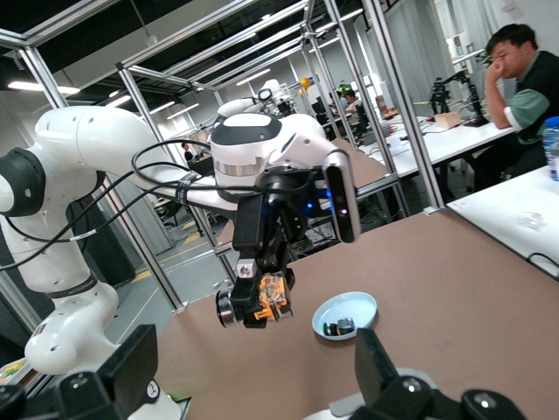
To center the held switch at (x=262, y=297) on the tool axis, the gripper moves 1.0 cm to the left and 7.2 cm down.
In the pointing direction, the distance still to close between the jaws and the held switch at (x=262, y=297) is 23.6 cm.
